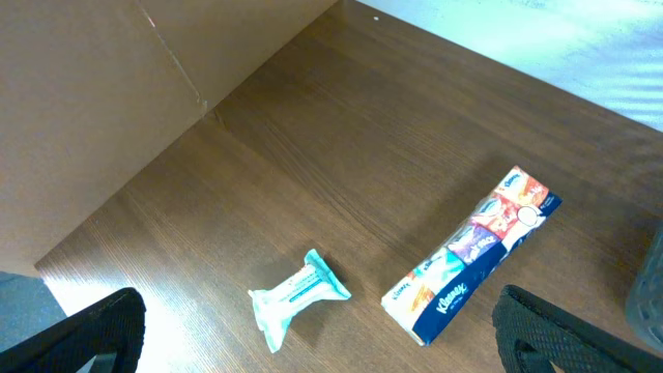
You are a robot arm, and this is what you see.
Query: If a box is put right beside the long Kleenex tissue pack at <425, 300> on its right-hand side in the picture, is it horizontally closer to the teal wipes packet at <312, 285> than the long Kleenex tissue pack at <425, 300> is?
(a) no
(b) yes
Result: a
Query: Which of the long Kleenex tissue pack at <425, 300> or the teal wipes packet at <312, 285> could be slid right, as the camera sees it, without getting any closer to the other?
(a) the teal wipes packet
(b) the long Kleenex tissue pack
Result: b
